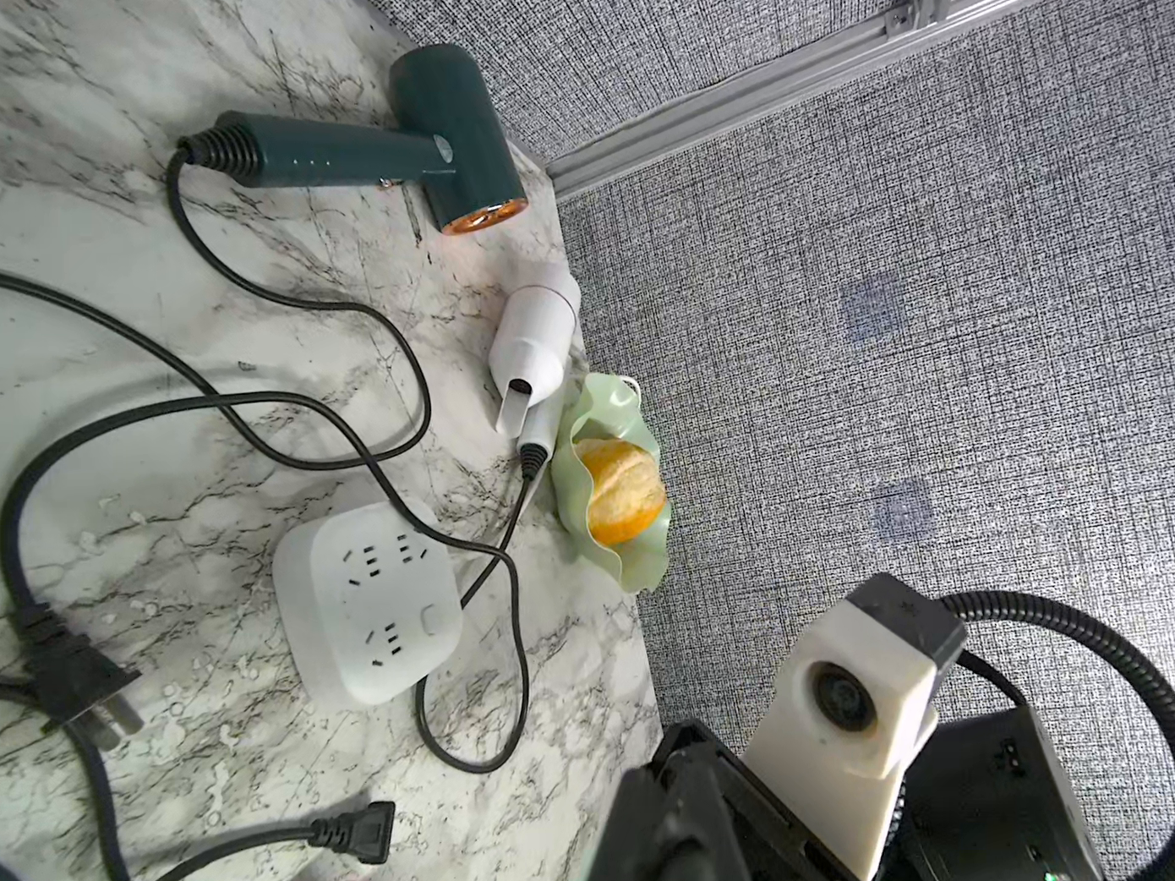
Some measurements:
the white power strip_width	9.6 cm.
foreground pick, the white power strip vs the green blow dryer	The white power strip.
